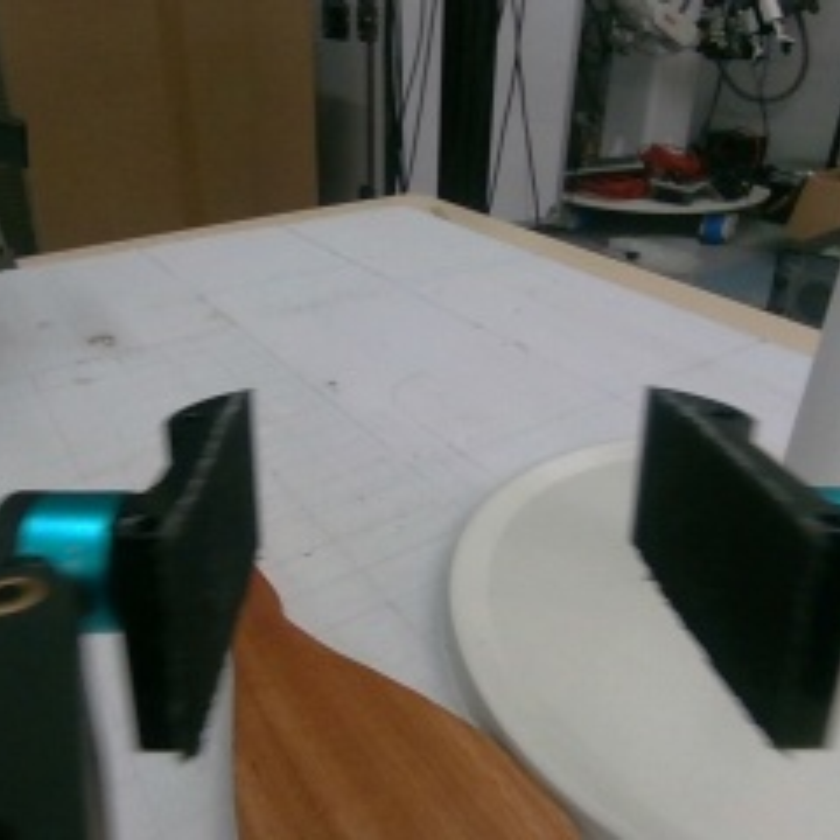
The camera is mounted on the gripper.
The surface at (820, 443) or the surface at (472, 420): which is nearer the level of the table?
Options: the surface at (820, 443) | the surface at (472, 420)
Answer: the surface at (472, 420)
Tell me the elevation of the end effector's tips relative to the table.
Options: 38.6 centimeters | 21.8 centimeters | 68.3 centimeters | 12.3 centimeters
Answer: 12.3 centimeters
